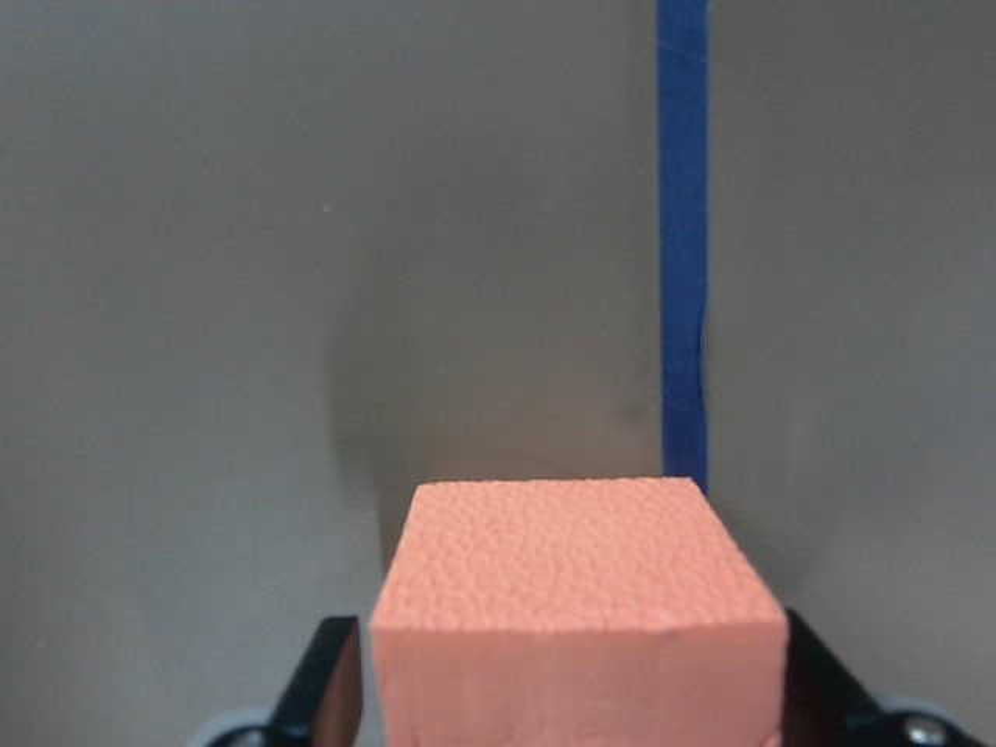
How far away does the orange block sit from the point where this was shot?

The orange block sits about 4.1 inches away.

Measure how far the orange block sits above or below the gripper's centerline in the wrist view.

1.1 inches up in the wrist view.

